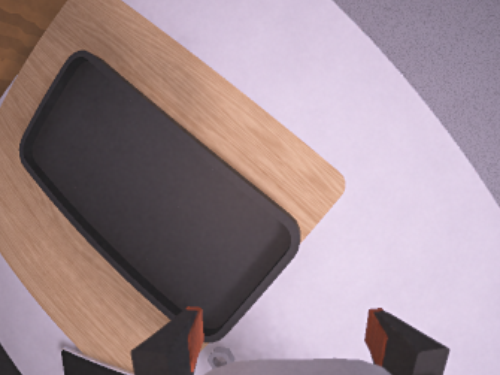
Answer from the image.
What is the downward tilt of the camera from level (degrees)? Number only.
80
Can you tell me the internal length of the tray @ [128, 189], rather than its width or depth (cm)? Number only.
32.6
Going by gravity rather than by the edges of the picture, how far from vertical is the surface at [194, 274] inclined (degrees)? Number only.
90
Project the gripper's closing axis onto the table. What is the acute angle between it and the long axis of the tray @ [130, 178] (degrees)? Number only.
37
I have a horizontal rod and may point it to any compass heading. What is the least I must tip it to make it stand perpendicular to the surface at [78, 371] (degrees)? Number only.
90
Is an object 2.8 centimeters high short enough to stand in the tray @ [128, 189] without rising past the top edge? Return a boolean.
false
